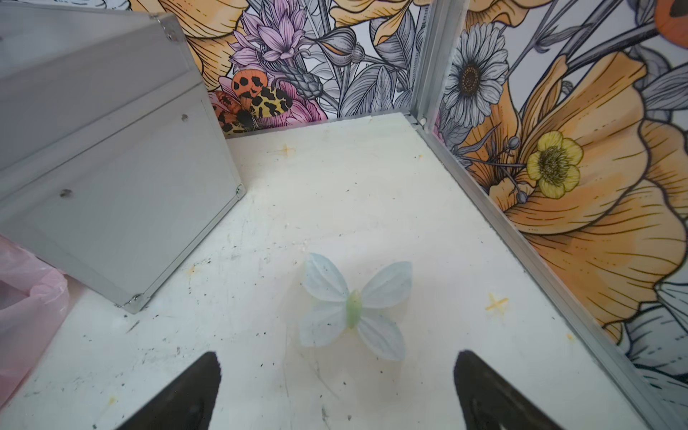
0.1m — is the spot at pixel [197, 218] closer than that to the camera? No
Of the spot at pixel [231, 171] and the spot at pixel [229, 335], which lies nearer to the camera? spot at pixel [229, 335]
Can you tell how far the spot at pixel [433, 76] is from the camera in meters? 0.402
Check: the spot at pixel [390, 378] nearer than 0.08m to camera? No
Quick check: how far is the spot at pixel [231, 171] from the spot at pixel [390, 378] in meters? 0.243
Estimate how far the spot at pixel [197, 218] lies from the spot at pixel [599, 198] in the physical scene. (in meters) 0.388
